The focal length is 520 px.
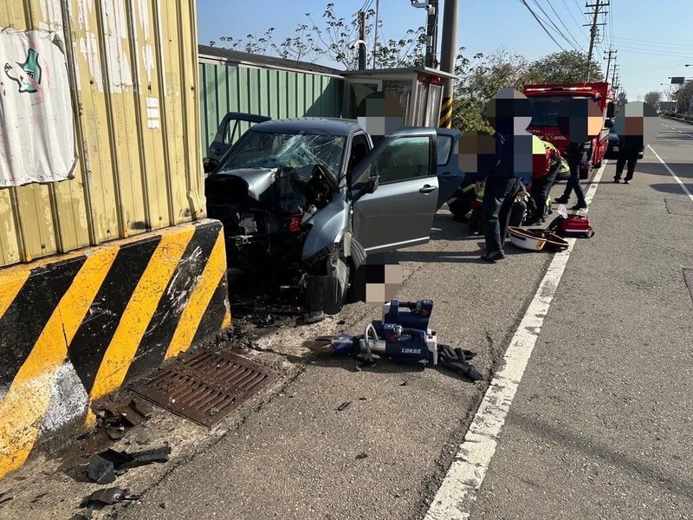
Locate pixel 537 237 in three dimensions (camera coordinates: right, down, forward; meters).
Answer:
(2.74, -0.32, 7.50)

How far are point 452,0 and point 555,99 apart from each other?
203 inches

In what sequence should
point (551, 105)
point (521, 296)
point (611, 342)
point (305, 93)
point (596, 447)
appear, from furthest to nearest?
1. point (551, 105)
2. point (305, 93)
3. point (521, 296)
4. point (611, 342)
5. point (596, 447)

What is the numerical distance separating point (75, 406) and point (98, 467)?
1.66ft

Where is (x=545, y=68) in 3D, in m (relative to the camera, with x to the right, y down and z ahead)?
(15.45, -14.91, 40.56)

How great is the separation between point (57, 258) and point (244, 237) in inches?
73.6

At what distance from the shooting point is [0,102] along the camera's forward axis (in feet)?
8.54

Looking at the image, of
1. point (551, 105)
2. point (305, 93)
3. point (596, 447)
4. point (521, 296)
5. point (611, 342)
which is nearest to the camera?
point (596, 447)

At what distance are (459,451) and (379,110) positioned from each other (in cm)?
505

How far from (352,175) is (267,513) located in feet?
11.5

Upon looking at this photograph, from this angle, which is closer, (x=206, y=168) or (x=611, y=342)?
(x=611, y=342)

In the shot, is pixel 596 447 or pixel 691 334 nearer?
pixel 596 447

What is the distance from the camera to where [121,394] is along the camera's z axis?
11.4 ft

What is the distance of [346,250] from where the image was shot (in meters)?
4.86

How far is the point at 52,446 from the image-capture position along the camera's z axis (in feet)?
9.70

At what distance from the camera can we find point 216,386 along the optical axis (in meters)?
3.65

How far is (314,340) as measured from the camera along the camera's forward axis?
4457mm

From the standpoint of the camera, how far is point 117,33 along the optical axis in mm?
3154

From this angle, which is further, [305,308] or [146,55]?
[305,308]

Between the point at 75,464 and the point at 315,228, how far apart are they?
102 inches

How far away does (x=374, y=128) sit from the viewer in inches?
254

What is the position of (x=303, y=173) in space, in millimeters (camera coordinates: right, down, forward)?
(-421, -846, 5125)

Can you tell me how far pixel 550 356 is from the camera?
14.0 feet
